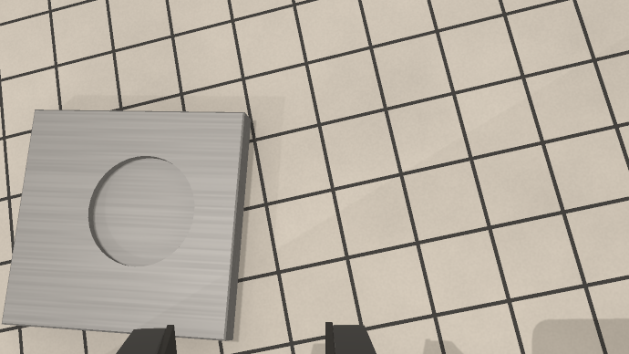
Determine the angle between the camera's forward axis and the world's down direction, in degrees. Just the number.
14
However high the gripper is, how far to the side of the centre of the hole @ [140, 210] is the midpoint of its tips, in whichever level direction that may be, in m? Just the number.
0.066
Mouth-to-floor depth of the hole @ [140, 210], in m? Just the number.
0.003
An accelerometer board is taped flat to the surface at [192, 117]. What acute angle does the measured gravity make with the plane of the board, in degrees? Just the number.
87
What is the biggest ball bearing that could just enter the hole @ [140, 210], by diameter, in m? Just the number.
0.035
